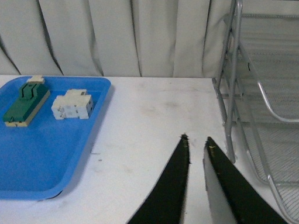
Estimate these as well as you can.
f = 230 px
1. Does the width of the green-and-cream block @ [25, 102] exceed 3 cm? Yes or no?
Yes.
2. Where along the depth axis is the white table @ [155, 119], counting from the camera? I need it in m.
0.524 m.
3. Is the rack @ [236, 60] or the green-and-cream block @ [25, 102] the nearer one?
The rack.
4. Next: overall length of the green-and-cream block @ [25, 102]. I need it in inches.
5.0 in.
